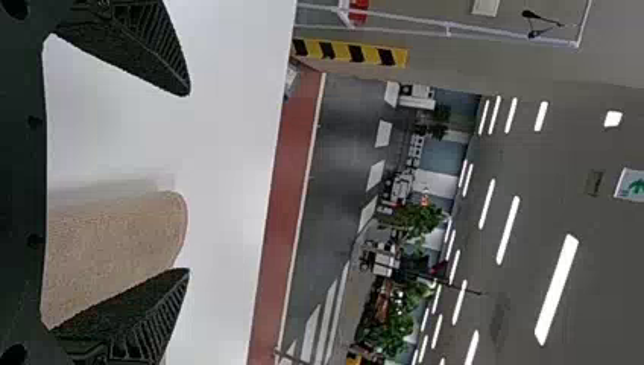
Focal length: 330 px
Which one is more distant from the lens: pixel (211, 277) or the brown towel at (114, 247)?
Pixel (211, 277)
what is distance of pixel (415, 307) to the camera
1138 cm
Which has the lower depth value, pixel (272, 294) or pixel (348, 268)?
Pixel (272, 294)
